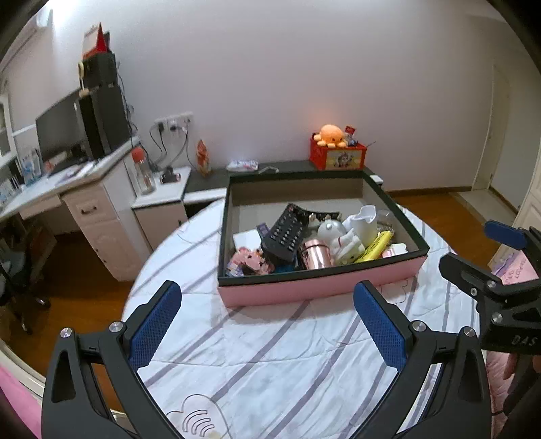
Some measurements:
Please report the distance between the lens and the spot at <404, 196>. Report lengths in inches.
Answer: 67.7
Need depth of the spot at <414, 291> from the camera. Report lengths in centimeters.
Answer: 23.0
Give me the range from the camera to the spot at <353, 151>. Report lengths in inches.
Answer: 45.5
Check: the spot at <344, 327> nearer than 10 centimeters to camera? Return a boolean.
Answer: false
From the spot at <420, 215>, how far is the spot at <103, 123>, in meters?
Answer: 2.352
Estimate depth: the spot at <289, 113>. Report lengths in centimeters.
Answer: 117.1
